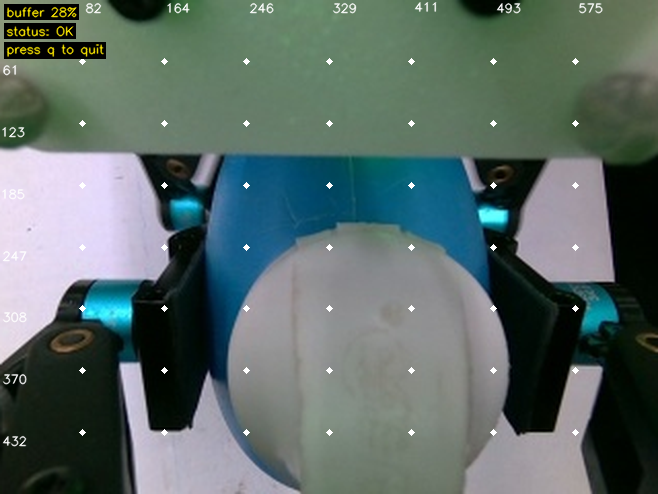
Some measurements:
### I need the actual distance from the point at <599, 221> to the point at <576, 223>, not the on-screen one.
Roughly 0.015 metres

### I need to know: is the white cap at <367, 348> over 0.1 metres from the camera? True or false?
False

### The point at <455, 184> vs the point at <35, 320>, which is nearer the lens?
The point at <455, 184>

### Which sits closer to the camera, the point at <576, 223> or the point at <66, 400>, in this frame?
The point at <66, 400>

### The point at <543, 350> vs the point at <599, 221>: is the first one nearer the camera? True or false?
True

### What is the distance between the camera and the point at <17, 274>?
Roughly 0.286 metres

